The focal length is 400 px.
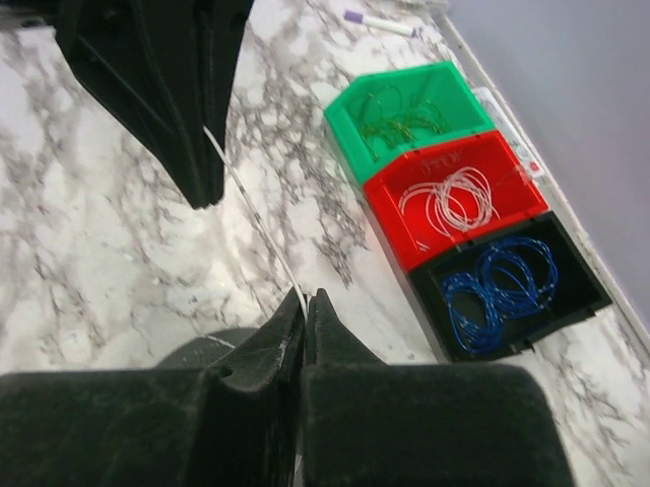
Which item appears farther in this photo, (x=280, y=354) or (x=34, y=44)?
(x=34, y=44)

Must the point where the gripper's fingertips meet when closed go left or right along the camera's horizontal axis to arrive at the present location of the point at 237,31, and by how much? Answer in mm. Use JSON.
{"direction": "left", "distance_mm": 28}

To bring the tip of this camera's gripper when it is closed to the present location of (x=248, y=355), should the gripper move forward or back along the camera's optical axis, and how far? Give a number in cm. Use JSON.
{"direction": "back", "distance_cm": 6.4}

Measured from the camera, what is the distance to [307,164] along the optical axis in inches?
20.54

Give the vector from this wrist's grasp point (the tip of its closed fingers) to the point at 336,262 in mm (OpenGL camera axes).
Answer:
(16, 1, -323)

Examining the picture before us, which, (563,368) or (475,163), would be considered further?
(475,163)

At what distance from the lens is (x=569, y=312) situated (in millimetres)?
419

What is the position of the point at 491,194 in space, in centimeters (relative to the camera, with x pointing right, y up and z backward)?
(21.3, 6.8, -51.9)

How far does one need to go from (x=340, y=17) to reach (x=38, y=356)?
63.5 cm

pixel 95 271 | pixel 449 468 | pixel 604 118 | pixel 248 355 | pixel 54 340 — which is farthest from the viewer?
pixel 604 118

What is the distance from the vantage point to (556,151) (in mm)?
583

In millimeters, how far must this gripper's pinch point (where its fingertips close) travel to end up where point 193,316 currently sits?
307

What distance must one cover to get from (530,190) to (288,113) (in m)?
0.328

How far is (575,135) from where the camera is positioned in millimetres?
548

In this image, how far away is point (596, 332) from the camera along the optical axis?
19.40 inches

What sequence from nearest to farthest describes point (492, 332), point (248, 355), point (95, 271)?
point (248, 355)
point (95, 271)
point (492, 332)

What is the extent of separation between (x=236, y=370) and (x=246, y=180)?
0.443 meters

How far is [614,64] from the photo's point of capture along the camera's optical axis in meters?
0.478

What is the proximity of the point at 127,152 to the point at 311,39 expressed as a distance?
0.335 metres

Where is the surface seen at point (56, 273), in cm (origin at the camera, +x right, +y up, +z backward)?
(-28.4, -2.8, -41.2)

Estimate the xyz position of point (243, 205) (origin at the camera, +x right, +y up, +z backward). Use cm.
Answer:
(-10.3, 5.0, -48.2)

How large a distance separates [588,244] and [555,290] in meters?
0.147

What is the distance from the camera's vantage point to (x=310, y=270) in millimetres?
462

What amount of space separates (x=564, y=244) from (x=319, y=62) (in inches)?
16.71

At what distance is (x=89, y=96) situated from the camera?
0.509 m

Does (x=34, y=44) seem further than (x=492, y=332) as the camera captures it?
Yes

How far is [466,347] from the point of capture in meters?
0.405
